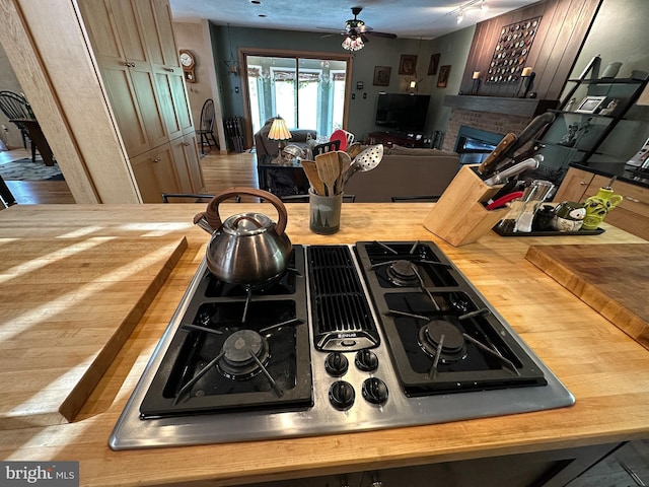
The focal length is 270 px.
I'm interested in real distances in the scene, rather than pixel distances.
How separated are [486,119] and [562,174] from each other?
1691 millimetres

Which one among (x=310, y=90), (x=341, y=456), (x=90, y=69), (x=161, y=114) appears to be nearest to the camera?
(x=341, y=456)

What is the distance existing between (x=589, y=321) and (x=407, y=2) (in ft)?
13.3

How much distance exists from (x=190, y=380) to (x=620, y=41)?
403 centimetres

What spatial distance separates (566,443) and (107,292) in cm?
94

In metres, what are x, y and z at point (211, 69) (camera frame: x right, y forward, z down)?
(-2.23, 5.25, -3.43)

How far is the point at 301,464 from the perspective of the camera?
0.39 m

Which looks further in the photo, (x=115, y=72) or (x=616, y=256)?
(x=115, y=72)

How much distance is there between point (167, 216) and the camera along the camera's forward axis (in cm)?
104

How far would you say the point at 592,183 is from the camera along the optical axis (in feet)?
7.30

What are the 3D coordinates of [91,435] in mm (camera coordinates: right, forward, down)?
(-354, 405, 292)

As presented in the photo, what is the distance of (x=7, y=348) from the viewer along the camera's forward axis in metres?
0.47

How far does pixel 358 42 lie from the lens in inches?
151

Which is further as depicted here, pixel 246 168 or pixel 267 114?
pixel 267 114

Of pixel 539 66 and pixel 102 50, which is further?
pixel 539 66

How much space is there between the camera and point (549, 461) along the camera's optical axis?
531 mm

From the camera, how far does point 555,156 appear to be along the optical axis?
2.96 m

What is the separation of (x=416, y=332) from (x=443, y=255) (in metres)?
0.34

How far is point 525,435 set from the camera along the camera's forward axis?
0.44 metres

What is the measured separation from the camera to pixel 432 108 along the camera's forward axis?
225 inches

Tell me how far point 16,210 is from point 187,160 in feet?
7.41

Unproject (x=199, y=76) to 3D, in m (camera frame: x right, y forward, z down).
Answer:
(-2.63, 5.60, -3.51)

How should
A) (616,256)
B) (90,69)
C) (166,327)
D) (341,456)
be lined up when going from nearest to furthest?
(341,456), (166,327), (616,256), (90,69)
